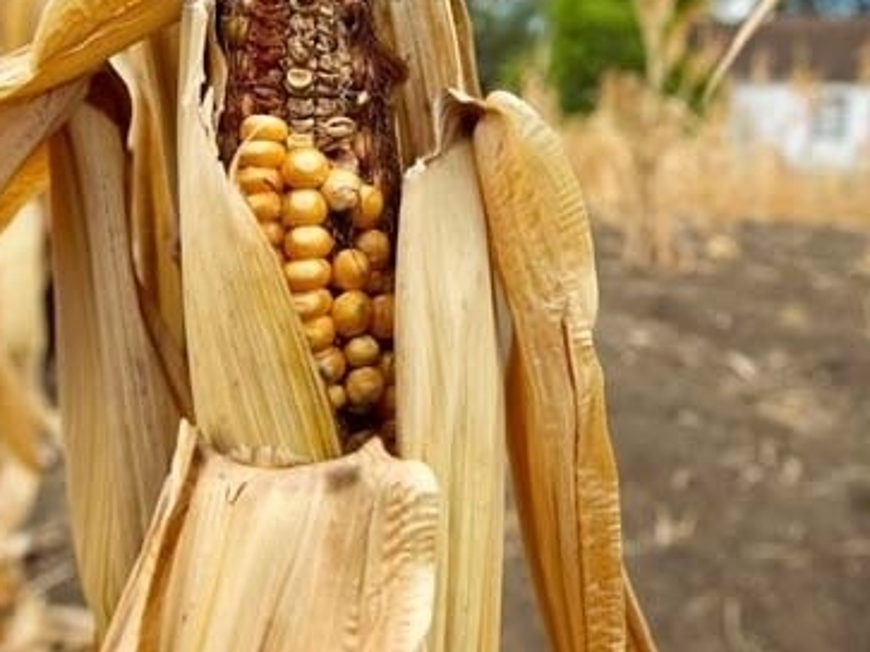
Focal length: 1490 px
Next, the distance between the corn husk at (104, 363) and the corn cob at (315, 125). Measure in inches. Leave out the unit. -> 3.2
